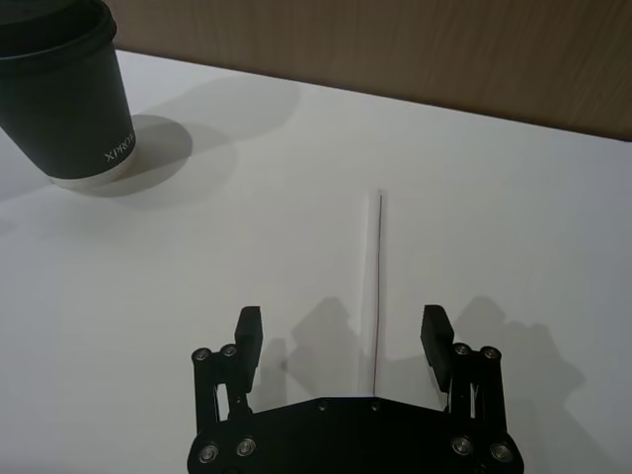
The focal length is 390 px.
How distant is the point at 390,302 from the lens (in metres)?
0.225

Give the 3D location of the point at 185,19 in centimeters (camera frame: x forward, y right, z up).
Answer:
(34.6, -11.9, 19.6)

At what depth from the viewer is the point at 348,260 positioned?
0.242m

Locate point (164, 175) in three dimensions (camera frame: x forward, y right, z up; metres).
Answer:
(0.275, -0.109, 0.044)

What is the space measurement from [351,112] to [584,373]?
24.8 cm

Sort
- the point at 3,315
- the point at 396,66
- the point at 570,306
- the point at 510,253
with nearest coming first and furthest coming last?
the point at 3,315, the point at 570,306, the point at 510,253, the point at 396,66

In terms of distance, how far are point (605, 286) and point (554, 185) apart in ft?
0.293

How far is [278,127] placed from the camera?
315 millimetres

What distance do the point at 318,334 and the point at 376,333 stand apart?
3.2cm

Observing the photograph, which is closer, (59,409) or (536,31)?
(59,409)

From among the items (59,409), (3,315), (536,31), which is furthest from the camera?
(536,31)

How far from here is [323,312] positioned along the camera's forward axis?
0.219 metres

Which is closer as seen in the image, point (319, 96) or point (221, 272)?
point (221, 272)

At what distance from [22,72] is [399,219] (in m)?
0.225

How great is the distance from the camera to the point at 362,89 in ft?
1.148

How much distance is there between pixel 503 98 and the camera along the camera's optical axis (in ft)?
1.055

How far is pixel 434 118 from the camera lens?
0.335 meters

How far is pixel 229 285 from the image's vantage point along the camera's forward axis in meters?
0.225

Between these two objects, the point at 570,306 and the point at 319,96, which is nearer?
the point at 570,306

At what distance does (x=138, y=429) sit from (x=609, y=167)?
14.77 inches

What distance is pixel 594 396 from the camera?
0.199 meters

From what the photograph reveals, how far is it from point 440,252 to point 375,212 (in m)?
0.050

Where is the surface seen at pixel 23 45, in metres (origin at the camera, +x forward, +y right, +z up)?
(0.185, -0.142, 0.092)
